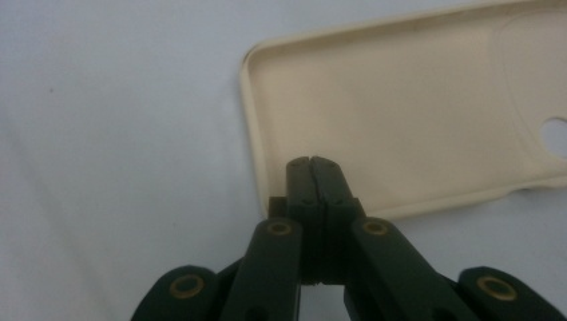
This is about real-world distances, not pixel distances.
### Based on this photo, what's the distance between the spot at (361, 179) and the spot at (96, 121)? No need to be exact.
116mm

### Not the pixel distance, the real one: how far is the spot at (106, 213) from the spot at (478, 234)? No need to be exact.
152mm

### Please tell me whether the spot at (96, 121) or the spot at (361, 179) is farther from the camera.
the spot at (96, 121)

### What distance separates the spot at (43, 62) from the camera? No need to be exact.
134mm

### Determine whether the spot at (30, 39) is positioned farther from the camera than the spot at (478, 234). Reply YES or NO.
YES

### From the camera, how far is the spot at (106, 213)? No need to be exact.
120mm

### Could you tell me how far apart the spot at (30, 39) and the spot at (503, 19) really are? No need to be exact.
222mm

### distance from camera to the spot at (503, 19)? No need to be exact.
134mm

